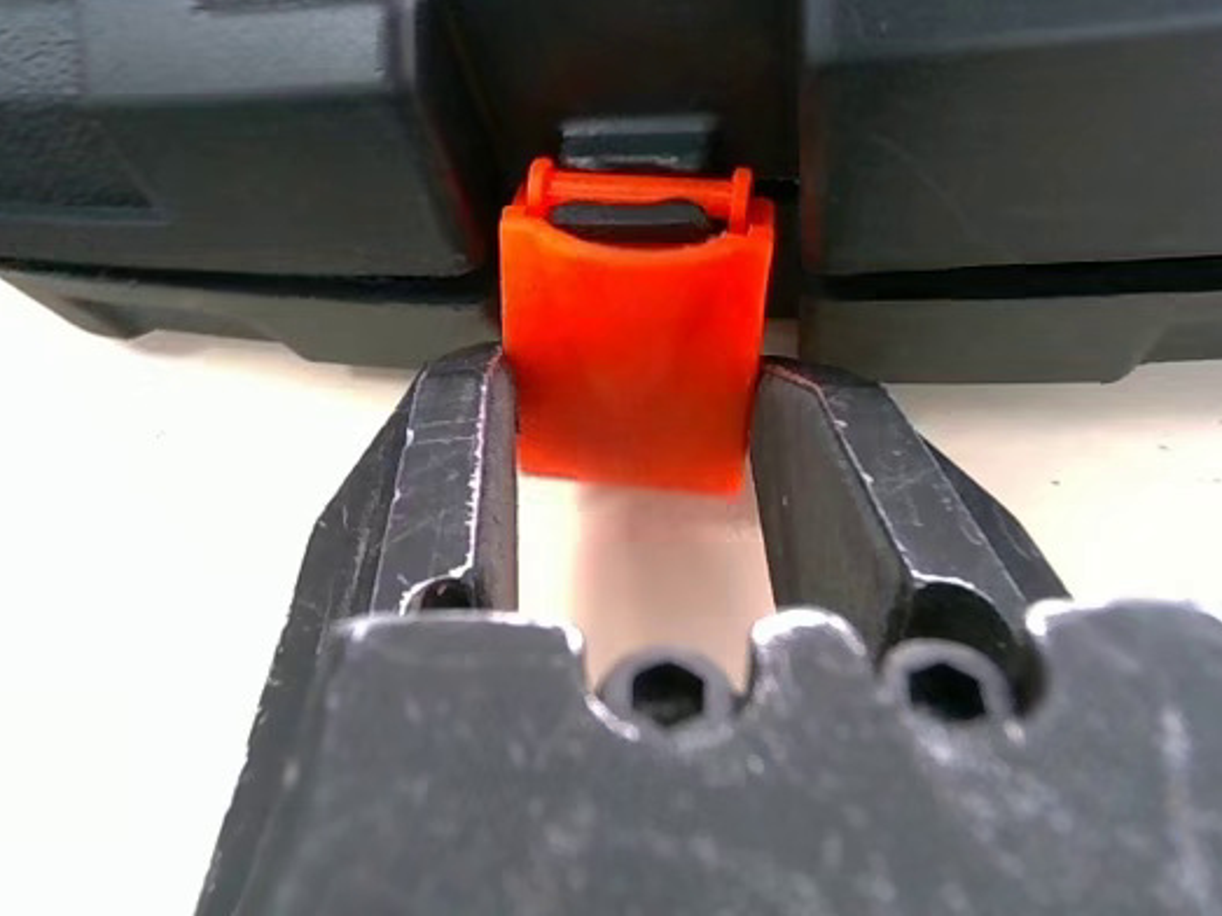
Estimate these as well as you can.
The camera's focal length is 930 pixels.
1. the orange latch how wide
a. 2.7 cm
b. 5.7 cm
a.
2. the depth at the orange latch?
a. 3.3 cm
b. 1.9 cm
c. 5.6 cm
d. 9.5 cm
d.
